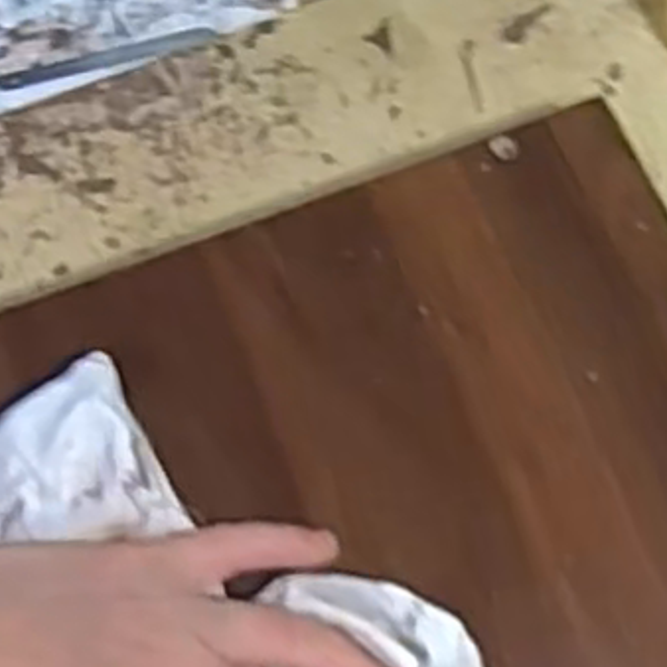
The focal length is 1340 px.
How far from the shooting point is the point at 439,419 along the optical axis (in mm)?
475

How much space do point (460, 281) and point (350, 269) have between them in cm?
4.1

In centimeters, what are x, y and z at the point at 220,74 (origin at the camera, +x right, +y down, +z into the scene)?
(-4.9, -11.2, 57.2)

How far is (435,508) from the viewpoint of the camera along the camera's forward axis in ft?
1.541

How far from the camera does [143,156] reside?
1.834 ft

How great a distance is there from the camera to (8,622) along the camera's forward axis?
1.336 ft

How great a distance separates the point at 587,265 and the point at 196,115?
0.596ft

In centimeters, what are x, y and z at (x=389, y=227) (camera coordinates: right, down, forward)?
(2.1, -3.9, 49.5)

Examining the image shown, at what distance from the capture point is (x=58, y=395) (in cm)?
44.3

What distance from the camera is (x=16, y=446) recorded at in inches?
17.26

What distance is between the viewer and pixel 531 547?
0.465m

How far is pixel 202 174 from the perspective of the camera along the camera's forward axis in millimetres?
555

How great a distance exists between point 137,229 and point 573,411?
0.629 feet

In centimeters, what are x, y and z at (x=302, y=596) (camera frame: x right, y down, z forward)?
(-0.9, 8.2, 43.1)

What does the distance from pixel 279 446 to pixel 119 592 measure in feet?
0.269

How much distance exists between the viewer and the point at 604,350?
1.580ft
